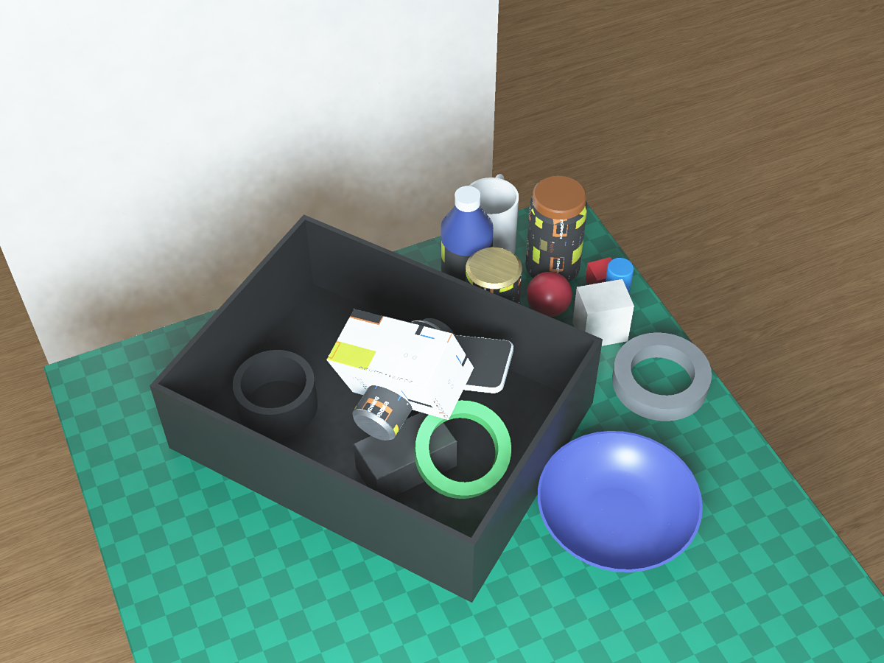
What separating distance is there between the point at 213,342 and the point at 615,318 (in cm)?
47.8

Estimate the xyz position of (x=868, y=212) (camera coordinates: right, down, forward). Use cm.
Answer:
(95.5, -26.6, 271.3)

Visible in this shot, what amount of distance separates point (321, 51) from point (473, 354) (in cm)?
55.1

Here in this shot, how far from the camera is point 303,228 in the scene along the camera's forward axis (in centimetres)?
148.0

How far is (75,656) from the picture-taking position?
2.05 m

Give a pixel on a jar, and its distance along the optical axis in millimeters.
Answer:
(556, 227), 1476 millimeters

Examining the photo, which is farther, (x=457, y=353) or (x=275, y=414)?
(x=275, y=414)

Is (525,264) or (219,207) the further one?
(219,207)

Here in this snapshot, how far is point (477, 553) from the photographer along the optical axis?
121.4 centimetres

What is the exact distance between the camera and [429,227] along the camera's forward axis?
2.04 meters

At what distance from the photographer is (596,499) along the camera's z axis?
53.33 inches

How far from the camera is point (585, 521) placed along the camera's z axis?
1.34 meters

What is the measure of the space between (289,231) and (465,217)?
8.43 inches

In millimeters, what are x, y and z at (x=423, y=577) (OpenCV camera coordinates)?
(-19, 263, 1297)

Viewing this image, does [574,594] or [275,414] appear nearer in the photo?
[574,594]

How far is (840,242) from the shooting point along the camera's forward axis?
265.4 centimetres

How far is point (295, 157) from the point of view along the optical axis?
1.80 meters

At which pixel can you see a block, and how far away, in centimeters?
(604,311), 144.9 centimeters

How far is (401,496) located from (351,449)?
86mm
